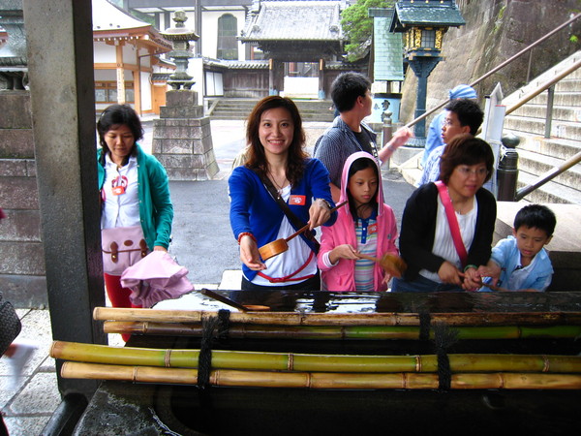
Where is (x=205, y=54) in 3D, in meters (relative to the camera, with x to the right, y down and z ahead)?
(-5.83, -11.23, 33.22)

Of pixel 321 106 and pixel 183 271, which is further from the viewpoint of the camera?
pixel 321 106

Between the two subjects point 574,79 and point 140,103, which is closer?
point 574,79

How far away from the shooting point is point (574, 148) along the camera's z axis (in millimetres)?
6738

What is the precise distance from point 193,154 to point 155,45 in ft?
53.0

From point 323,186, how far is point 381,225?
16.4 inches

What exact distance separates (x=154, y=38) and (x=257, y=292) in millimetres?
23269

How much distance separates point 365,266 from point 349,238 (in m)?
0.21

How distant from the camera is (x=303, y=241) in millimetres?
2623

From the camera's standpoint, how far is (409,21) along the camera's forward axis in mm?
10211

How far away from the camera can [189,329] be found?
1727 millimetres

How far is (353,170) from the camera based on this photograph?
8.43 feet

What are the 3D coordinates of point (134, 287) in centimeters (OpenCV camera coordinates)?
(-83, 37, 257)

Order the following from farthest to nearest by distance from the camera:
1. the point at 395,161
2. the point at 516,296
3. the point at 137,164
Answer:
the point at 395,161 → the point at 137,164 → the point at 516,296

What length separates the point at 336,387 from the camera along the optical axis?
1489 mm

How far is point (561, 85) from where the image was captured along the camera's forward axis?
9.20 meters

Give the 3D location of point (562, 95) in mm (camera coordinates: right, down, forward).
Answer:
(4966, -2240, 8820)

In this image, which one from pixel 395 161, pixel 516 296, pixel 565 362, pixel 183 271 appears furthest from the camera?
pixel 395 161

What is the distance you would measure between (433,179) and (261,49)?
27.2 m

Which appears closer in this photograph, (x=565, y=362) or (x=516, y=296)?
(x=565, y=362)

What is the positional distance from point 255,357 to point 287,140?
4.13 ft

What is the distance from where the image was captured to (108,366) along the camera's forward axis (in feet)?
5.04

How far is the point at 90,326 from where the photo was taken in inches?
79.4
